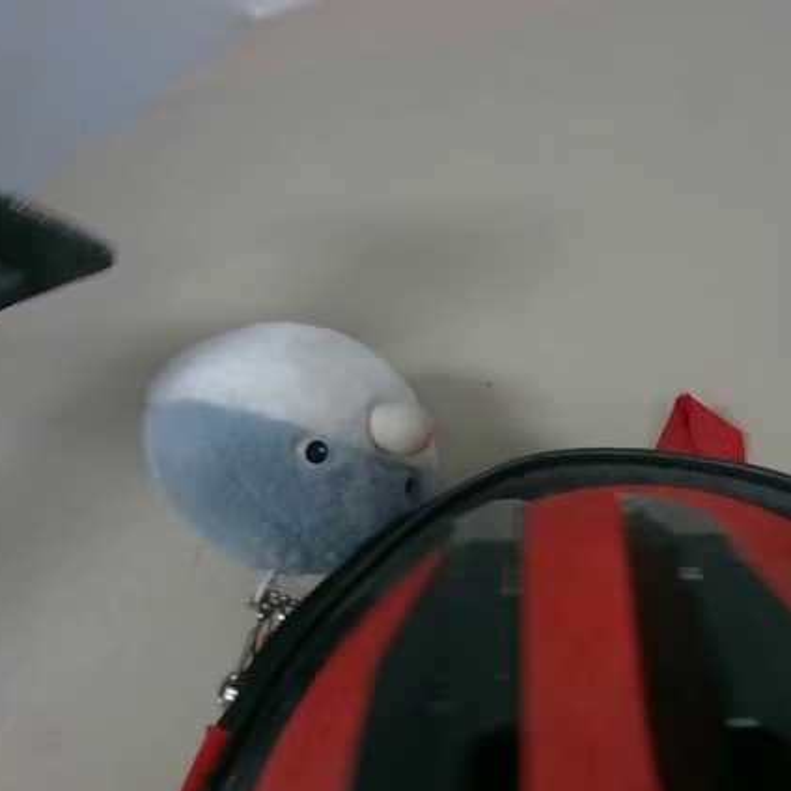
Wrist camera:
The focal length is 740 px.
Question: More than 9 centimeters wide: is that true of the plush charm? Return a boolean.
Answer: false

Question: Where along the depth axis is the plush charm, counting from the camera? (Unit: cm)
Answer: 17.5

